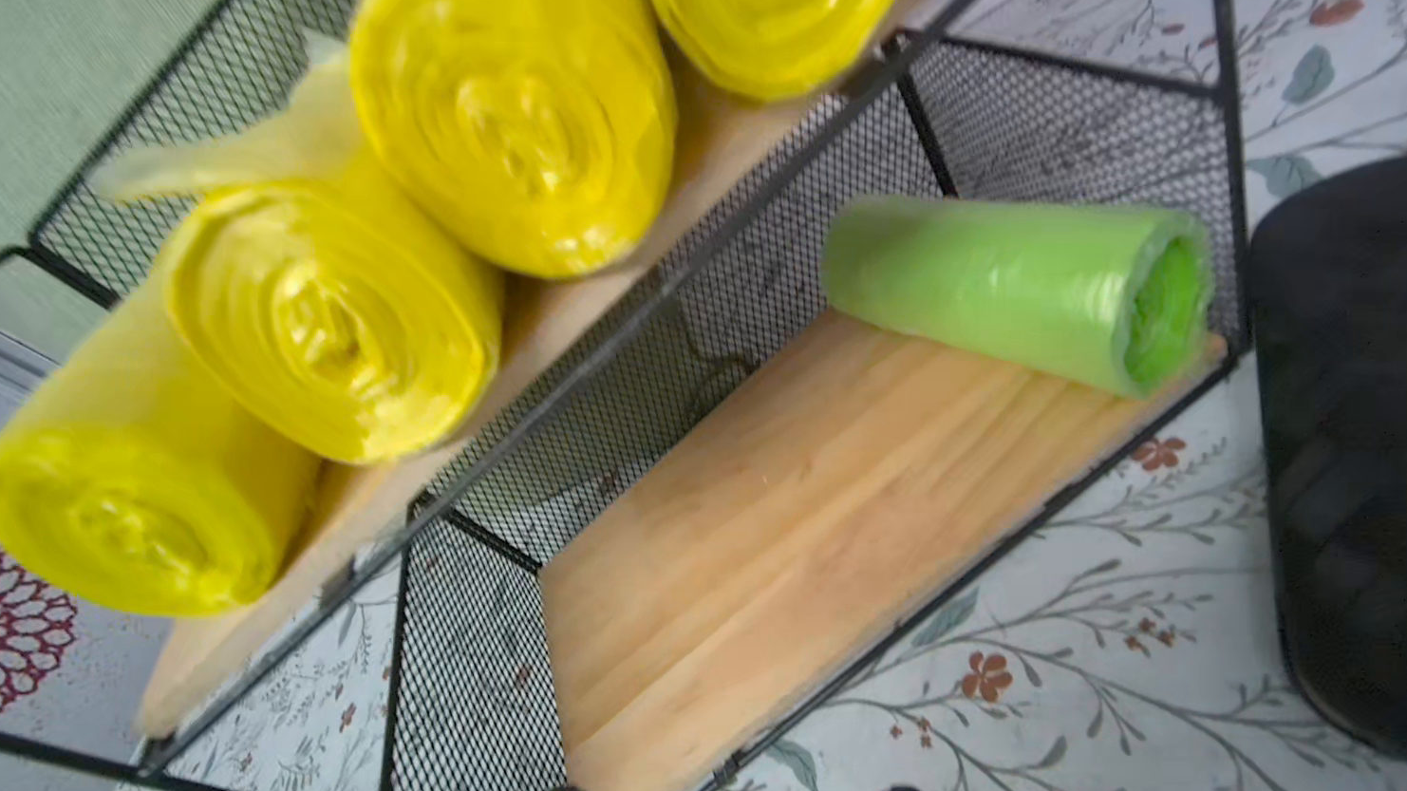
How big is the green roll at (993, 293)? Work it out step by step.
Physical size: about 13.9 cm
Opposite edges: (824, 284), (1206, 306)
Size in the image = sqrt((1206 - 824)^2 + (306 - 284)^2) = 383 px
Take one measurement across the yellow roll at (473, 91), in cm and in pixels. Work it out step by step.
Physical size: about 4.9 cm
Opposite edges: (353, 91), (672, 91)
Size in the image = 672 - 353 = 319 px
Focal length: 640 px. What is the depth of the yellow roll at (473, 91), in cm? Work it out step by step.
Depth = focal length * physical size / size in the image = 640 * 4.9 / 319 = 9.8 cm
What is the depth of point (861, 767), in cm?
21.9
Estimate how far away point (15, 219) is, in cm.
28.7
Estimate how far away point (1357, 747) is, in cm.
15.5
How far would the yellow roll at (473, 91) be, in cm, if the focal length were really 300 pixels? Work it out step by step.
Depth = focal length * physical size / size in the image = 300 * 4.9 / 319 = 4.6 cm
